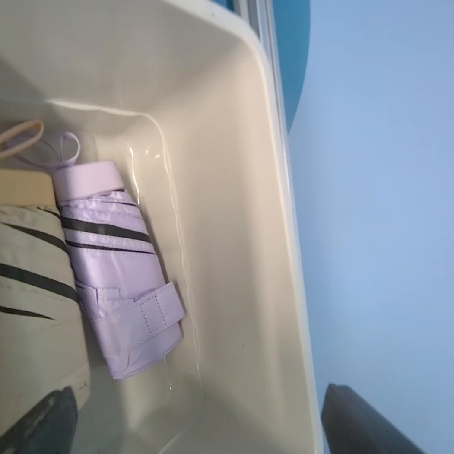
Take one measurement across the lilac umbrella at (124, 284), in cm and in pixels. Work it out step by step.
True span: about 14.5 cm
Opposite edges: (75, 163), (156, 362)
Apparent span = sqrt((156 - 75)^2 + (362 - 163)^2) = 215 px
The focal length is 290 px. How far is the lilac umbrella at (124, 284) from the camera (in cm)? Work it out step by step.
Depth = focal length * true span / apparent span = 290 * 14.5 / 215 = 19.6 cm
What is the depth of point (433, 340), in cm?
25.1
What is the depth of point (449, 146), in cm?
23.5
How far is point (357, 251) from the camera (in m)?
0.290
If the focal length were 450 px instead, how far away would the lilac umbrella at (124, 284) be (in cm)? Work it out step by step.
Depth = focal length * true span / apparent span = 450 * 14.5 / 215 = 30.3 cm
